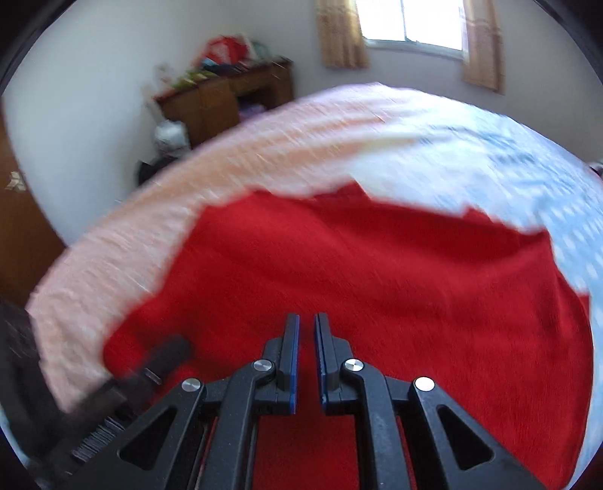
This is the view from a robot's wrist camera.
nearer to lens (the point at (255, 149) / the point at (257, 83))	point at (255, 149)
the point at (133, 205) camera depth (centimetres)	30.8
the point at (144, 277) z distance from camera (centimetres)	20.4
